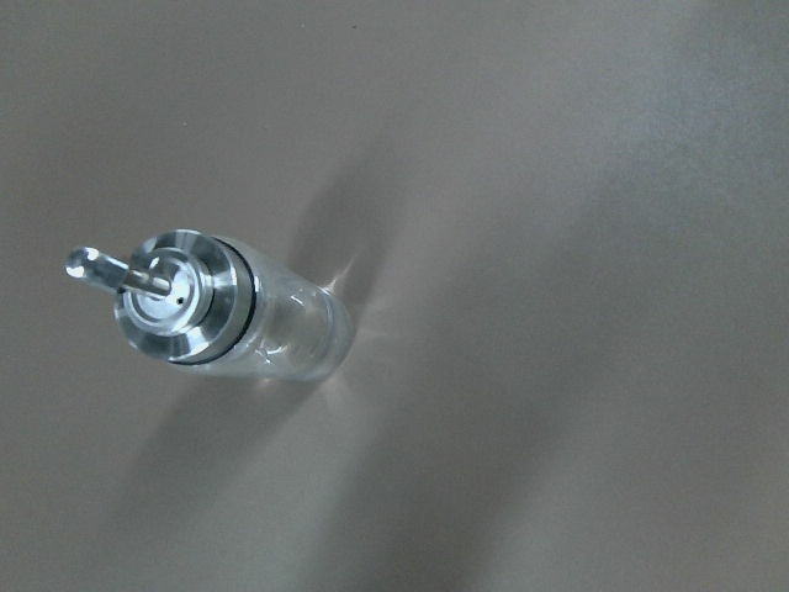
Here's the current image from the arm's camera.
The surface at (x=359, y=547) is 0.0 centimetres above the work surface.
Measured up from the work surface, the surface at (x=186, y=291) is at 17.2 centimetres.
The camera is 36.3 centimetres above the work surface.
